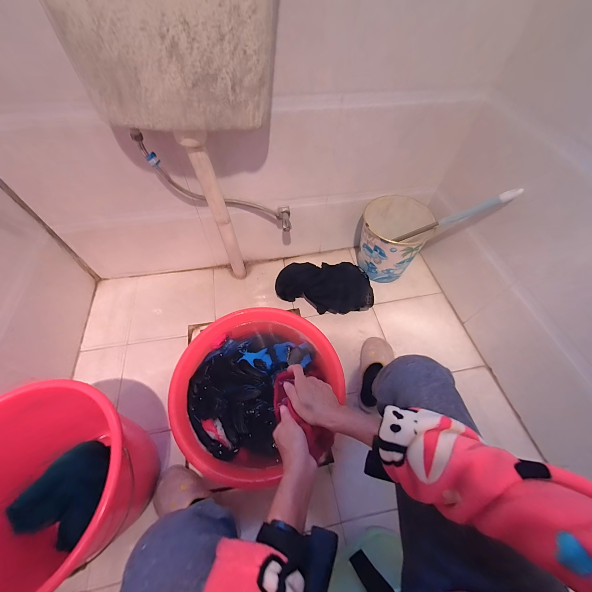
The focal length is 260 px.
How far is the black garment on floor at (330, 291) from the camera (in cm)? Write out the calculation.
Edge pixels: (274, 289), (372, 289)
True span ~ 37.2 cm
Apparent span = 372 - 274 = 98 px
Depth = focal length * true span / apparent span = 260 * 37.2 / 98 = 98.7 cm
